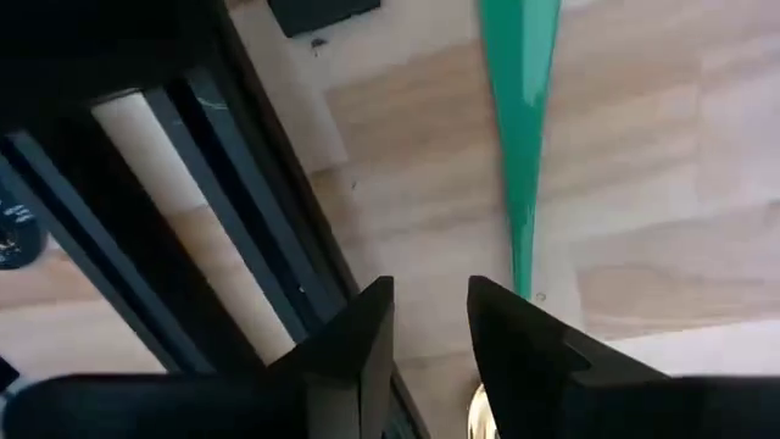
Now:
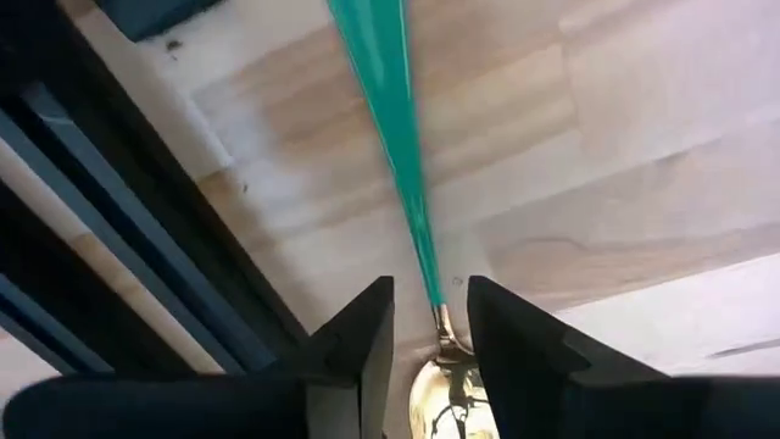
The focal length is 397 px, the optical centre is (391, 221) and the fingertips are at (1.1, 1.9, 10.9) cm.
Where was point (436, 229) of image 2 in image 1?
[534, 244]
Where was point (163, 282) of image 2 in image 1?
[267, 265]
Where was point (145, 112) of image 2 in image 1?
[276, 106]
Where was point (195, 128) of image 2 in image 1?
[321, 126]
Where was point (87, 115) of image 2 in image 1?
[236, 103]
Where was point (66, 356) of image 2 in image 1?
[158, 333]
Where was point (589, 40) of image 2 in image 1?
[726, 82]
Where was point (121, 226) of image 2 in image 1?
[241, 209]
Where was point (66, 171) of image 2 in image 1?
[207, 154]
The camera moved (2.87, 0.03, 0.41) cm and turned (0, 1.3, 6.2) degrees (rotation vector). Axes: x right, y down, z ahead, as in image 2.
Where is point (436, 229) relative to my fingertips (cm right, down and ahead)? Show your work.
Match in image 1: (534, 244)
Lens distortion: small
Without the rotation = (534, 244) rotated by (0, -1.3, -6.2) degrees = (526, 229)
Shift in x = 526 - 436 = 90 px
Pixels from centre = 526 - 391 = 135 px
Depth = (focal length * move right - pixels from centre * move ahead) / shift = (397 * 2.87 - 135 * 0.41) / 90 = (1139.39 - 55.35) / 90 = 1084.04 / 90 = 12.0 cm
Right of the camera = (x - centre x) * depth / focal length = (436 - 391) * 12.0 / 397 = 1.4 cm
Down from the camera = (y - centre y) * depth / focal length = (229 - 221) * 12.0 / 397 = 0.2 cm
From the fingertips = (right, down, depth) - fingertips = (1.4, 0.2, 12.0) - (1.1, 1.9, 10.9) = (0.3, -1.7, 1.1) cm
Would closing now pinch that exact spot? no
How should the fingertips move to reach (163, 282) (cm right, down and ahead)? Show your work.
Match in image 1: (267, 265)
Lens distortion: small
Without the rotation = (267, 265) rotated by (0, -1.3, -6.2) degrees = (263, 279)
Shift in x = 263 - 163 = 100 px
Pixels from centre = 263 - 391 = -128 px
Depth = (focal length * move right - pixels from centre * move ahead) / shift = (397 * 2.87 - (-128) * 0.41) / 100 = (1139.39 - (-52.48)) / 100 = 1191.87 / 100 = 11.9 cm
Right of the camera = (x - centre x) * depth / focal length = (163 - 391) * 11.9 / 397 = -6.8 cm
Down from the camera = (y - centre y) * depth / focal length = (282 - 221) * 11.9 / 397 = 1.8 cm
From the fingertips = (right, down, depth) - fingertips = (-6.8, 1.8, 11.9) - (1.1, 1.9, 10.9) = (-7.9, -0.1, 1.0) cm
Would closing now pinch that exact spot? no
